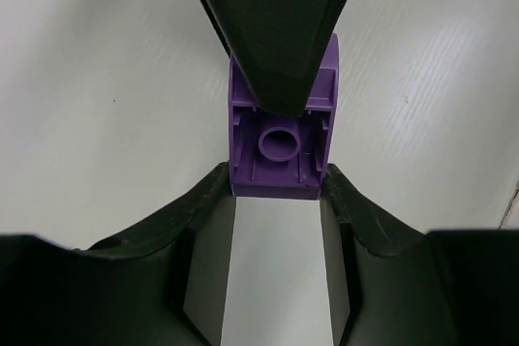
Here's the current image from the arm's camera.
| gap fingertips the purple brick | 2.7 cm |
